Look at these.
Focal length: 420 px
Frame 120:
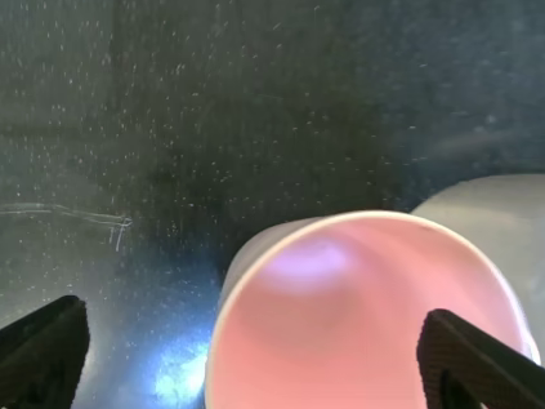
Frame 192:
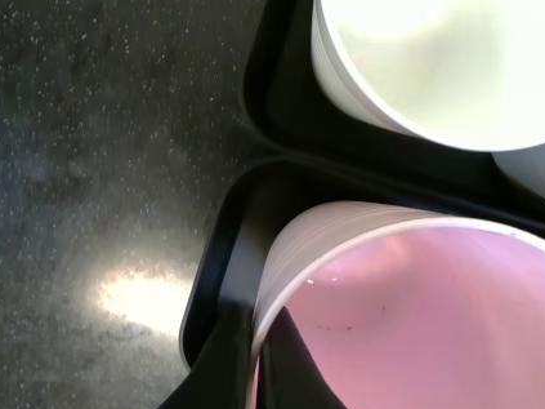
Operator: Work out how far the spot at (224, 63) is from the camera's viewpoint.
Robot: Approx. 17.4 cm.
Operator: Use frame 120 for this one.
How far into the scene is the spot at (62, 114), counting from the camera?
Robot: Approx. 16.2 cm.
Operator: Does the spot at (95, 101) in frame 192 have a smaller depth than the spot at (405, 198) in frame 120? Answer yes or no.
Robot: Yes.
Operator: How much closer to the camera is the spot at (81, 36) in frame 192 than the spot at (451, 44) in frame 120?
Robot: 3.5 cm.
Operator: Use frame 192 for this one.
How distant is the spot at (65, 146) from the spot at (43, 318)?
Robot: Approx. 7.8 cm.
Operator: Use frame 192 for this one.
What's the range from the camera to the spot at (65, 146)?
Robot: Approx. 17.2 cm.
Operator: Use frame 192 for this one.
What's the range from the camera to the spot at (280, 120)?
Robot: Approx. 17.8 cm.
